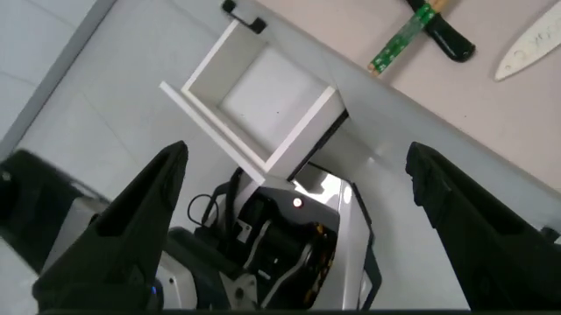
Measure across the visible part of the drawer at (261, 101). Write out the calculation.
Actual size: about 35.0 cm
Opposite edges: (209, 50), (311, 150)
Apparent size = sqrt((311 - 209)^2 + (150 - 50)^2) = 143 px
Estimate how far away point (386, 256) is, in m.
0.944
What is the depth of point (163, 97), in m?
1.401
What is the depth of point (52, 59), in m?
1.661
